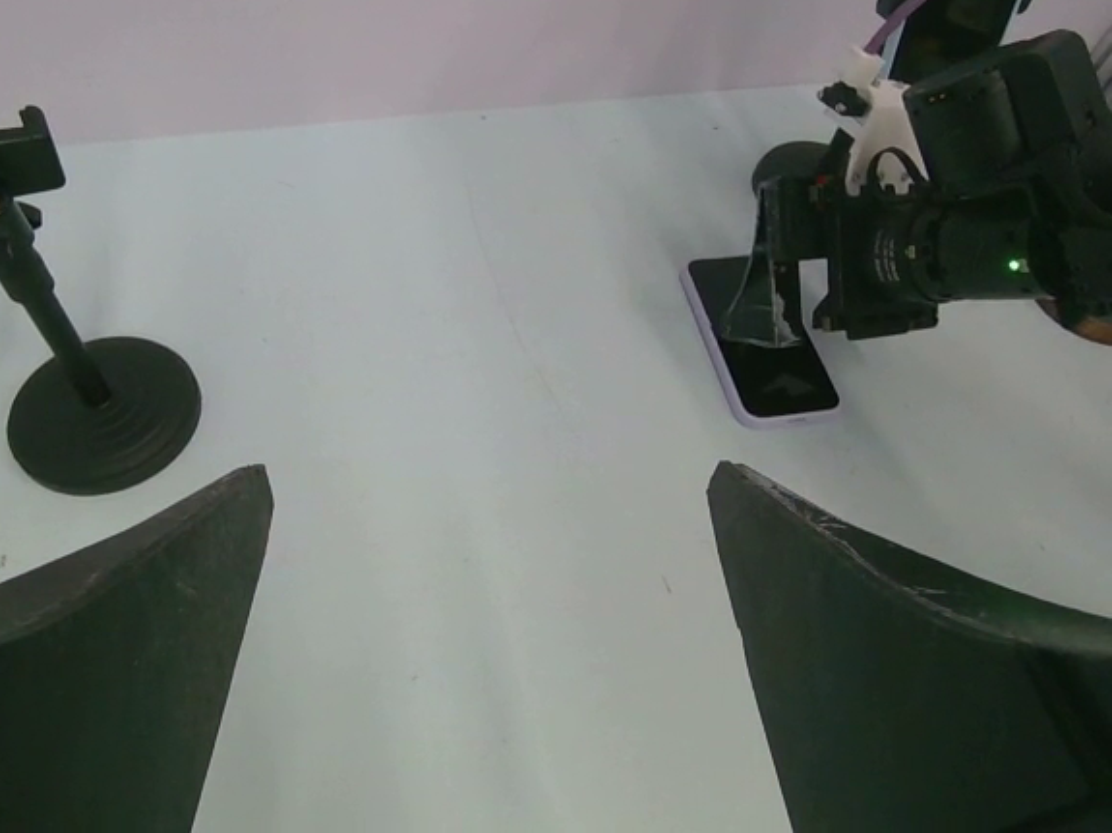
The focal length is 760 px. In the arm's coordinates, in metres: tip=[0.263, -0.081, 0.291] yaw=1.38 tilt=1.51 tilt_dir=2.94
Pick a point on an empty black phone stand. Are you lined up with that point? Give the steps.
Empty black phone stand: at (51, 312)
Going straight down, the gripper lands at: (466, 744)
Gap right in the picture: about -0.225 m
Gap up in the picture: about 0.191 m
Picture right, in the arm's axes = (cos(yaw), sin(yaw)) = (cos(1.38), sin(1.38)) = (0.190, 0.982)
Picture up, in the arm's axes = (-sin(yaw), cos(yaw)) = (-0.982, 0.190)
Move = gap right * picture right + gap up * picture up = -0.225 * (0.190, 0.982) + 0.191 * (-0.982, 0.190) = (-0.230, -0.185) m
Goal = tip + move = (0.263, -0.081) + (-0.230, -0.185) = (0.033, -0.266) m
Length of the move = sqrt((-0.230)^2 + (-0.185)^2) = 0.295 m
Lined up (within 0.02 m)? 0.295 >= 0.02, so no
